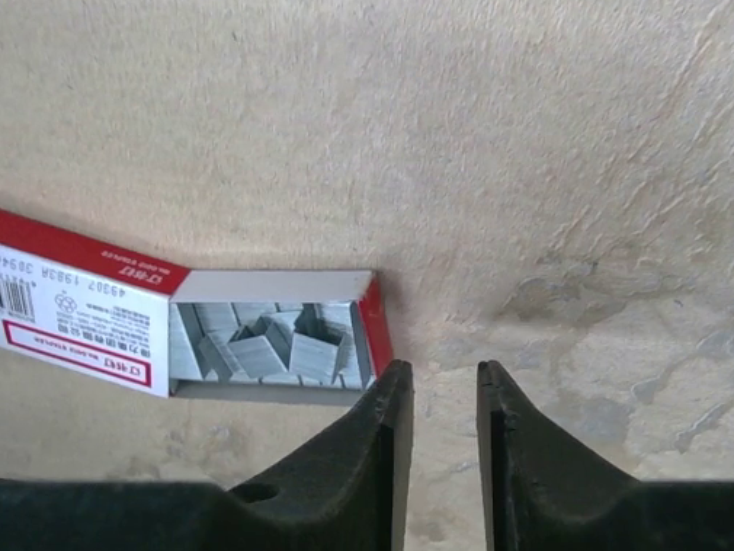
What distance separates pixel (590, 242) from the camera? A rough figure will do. The depth is 141 millimetres.
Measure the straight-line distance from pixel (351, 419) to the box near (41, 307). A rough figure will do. I get 115 millimetres.
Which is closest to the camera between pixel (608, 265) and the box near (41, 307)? Pixel (608, 265) is nearer.
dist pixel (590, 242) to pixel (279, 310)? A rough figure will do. ~79 millimetres
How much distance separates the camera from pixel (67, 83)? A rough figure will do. Roughly 160 millimetres.
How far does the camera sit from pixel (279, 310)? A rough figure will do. Somewhere near 166 millimetres.
